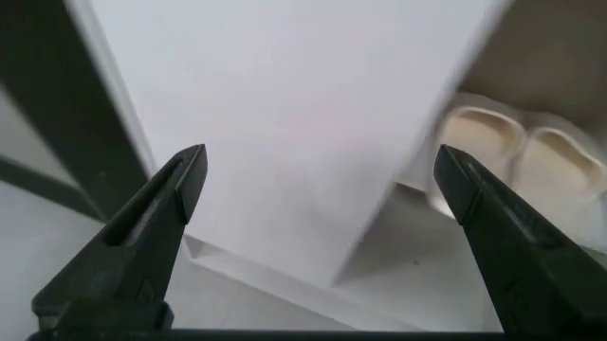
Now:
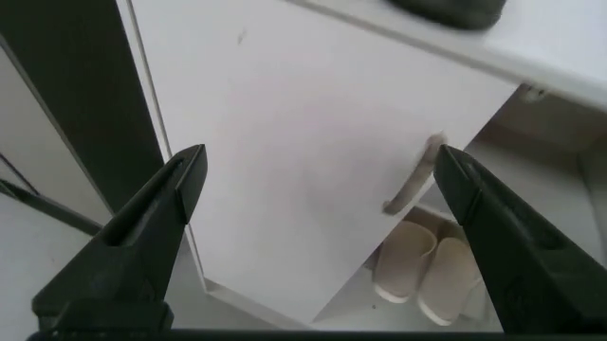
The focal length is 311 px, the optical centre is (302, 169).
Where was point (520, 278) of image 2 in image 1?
on the gripper
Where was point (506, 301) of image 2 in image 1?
on the gripper
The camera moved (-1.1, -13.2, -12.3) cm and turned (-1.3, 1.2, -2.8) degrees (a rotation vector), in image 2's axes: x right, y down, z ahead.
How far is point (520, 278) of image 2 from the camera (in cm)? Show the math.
In image 1: it moves with the camera, so can't triangulate
Depth by eye ≈ 8.1 cm
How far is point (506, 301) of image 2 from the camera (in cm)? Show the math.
In image 1: it moves with the camera, so can't triangulate
Depth by eye ≈ 8.7 cm
